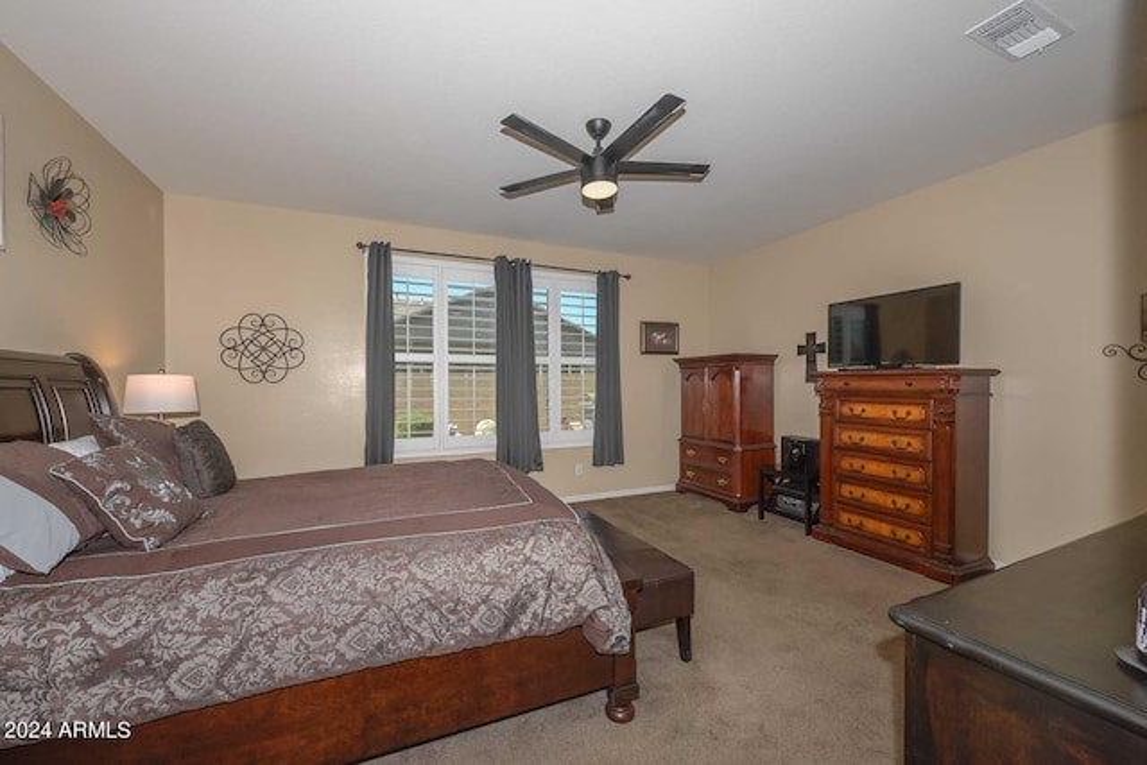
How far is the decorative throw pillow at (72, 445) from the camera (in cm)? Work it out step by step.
Edges: (50, 446), (95, 436)
Physical span ≈ 18.4 cm
Apparent span = √((95 − 50)² + (446 − 436)²) = 46 px
Focal length ≈ 490 px
Depth = focal length × physical span / apparent span = 490 × 18.4 / 46 = 196.0 cm
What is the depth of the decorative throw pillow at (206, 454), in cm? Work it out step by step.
Edges: (189, 421), (218, 496)
Physical span ≈ 39.3 cm
Apparent span = √((218 − 189)² + (496 − 421)²) = 80 px
Depth = focal length × physical span / apparent span = 490 × 39.3 / 80 = 240.7 cm
